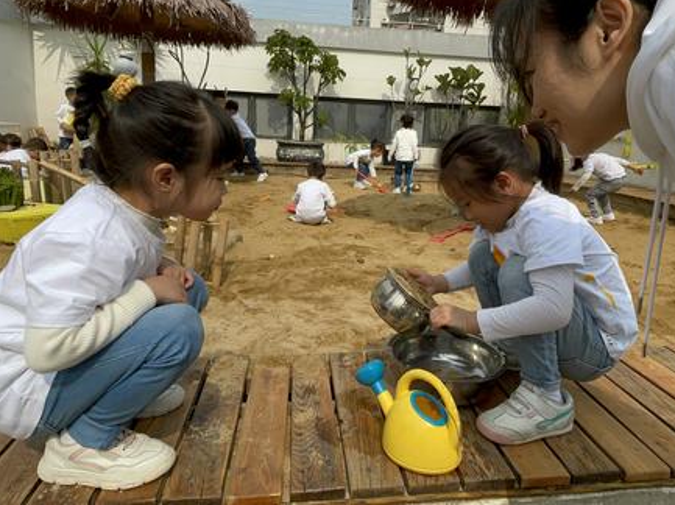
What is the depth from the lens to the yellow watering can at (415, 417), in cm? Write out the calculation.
Opposite edges: (379, 358), (424, 475)
Actual size across the line of sight ~ 34.6 cm
Size in pixels = sqrt((424 - 379)**2 + (475 - 358)**2) = 125 px
Focal length ~ 550 px
Distance from the camera = focal length * actual size / size in pixels = 550 * 34.6 / 125 = 152.2 cm
